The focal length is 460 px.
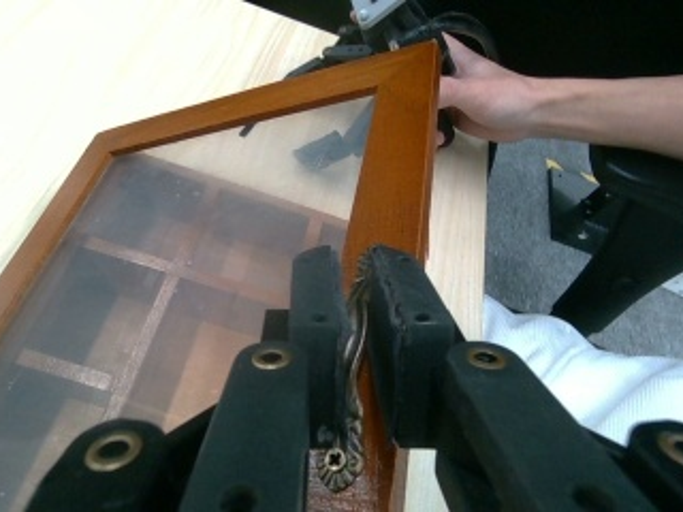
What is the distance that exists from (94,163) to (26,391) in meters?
0.138

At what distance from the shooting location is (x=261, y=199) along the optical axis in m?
0.217

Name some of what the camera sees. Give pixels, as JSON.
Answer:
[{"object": "brass handle", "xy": [346, 353]}]

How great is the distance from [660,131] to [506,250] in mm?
946

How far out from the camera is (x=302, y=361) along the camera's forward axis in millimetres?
72

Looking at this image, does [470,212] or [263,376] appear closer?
[263,376]

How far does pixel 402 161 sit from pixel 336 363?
113 millimetres

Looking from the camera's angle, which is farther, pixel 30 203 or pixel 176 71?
pixel 176 71

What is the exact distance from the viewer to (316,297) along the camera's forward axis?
0.088m

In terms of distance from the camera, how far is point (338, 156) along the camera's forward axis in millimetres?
209

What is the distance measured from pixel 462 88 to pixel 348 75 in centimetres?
13.0

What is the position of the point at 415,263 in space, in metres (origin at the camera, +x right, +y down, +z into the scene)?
(0.016, 0.002, 0.105)

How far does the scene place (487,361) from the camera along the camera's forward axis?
75 mm

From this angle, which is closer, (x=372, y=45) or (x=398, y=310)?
(x=398, y=310)

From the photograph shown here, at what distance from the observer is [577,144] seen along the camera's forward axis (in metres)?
1.637

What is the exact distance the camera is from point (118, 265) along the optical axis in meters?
0.223

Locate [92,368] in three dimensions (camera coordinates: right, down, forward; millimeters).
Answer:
(-109, 49, 194)

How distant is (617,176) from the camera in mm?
376
